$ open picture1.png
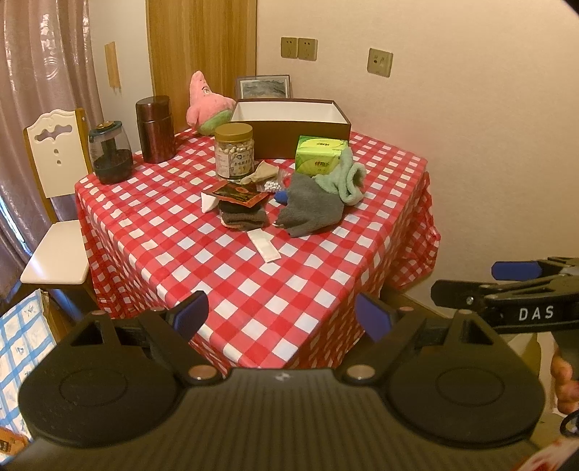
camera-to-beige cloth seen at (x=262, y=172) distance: 25.3 inches
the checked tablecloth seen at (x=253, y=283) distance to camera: 17.3 inches
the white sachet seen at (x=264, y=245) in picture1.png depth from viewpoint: 19.8 inches
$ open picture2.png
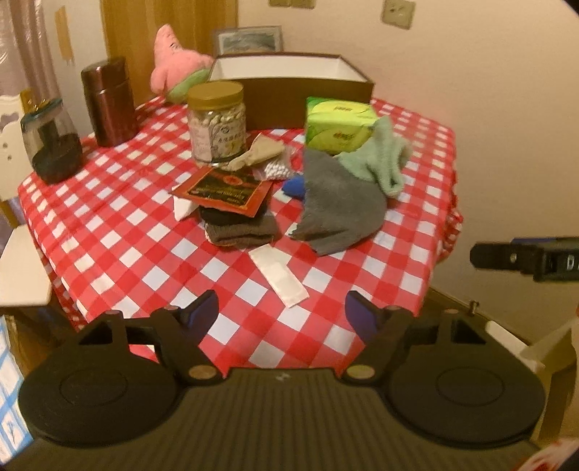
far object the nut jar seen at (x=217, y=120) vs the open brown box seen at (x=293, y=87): The open brown box
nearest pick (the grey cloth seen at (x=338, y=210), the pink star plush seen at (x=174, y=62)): The grey cloth
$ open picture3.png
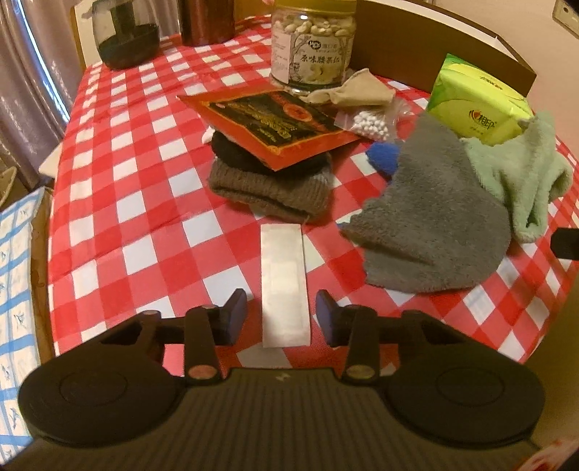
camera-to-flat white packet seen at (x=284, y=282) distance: 7.0 inches
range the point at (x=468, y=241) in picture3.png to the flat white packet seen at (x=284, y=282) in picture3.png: 5.4 inches
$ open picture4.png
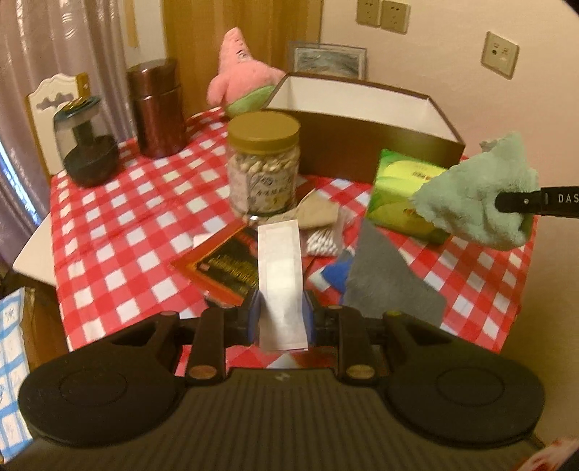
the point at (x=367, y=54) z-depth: 25.4 inches
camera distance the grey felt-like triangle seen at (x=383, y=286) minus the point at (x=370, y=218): -4.4 inches
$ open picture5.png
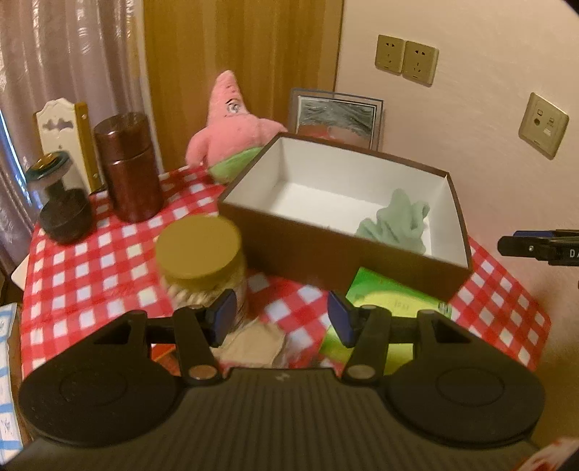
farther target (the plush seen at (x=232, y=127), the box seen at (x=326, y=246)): The plush
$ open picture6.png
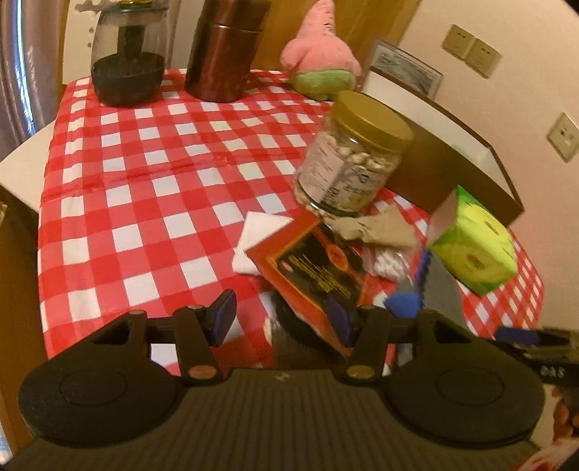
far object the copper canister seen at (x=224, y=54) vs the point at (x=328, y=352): The copper canister seen at (x=224, y=54)
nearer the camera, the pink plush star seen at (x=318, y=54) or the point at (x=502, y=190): The point at (x=502, y=190)
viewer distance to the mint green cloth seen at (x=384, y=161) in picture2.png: 14.2 inches
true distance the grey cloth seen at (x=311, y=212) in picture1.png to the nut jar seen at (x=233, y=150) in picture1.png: 9.4 inches
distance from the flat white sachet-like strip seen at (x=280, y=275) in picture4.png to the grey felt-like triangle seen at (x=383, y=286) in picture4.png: 6.0 inches
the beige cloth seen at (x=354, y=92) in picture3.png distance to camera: 10.0 inches
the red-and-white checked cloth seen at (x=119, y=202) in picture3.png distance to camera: 8.5 inches
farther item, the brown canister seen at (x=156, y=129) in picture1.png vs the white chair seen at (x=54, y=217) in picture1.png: The white chair
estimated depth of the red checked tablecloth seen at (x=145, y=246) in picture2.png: 13.2 inches
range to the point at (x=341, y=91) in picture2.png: 19.2 inches
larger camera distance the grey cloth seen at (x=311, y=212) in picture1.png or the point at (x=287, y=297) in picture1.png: The grey cloth seen at (x=311, y=212) in picture1.png
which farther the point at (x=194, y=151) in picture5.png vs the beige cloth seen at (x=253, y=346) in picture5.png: The point at (x=194, y=151) in picture5.png
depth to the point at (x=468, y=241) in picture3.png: 6.4 inches
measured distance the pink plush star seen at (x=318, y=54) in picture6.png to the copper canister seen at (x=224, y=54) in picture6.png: 7.8 inches
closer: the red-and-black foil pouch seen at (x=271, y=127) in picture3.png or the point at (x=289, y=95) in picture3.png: The red-and-black foil pouch seen at (x=271, y=127) in picture3.png
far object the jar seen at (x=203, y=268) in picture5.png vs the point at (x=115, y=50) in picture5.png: The point at (x=115, y=50) in picture5.png
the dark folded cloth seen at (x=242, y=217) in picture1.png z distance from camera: 20.3 inches
